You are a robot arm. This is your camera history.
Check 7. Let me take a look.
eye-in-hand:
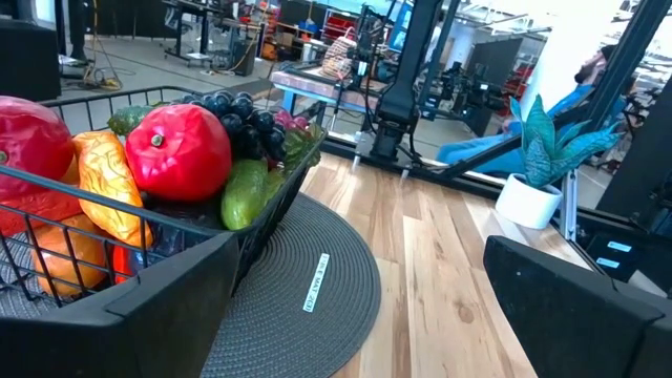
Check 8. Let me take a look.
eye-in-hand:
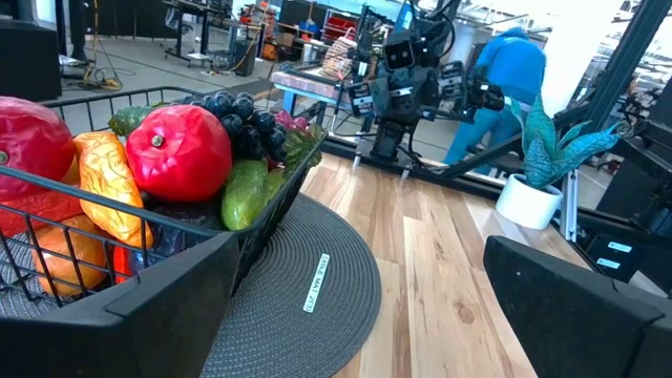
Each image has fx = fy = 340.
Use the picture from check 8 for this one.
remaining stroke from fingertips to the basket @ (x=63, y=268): 0.11 m
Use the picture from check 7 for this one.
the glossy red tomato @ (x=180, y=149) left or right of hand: left
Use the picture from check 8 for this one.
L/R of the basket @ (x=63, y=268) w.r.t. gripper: left
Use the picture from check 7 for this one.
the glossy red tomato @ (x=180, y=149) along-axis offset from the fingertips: 0.11 m
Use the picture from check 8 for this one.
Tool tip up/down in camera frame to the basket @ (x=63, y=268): down
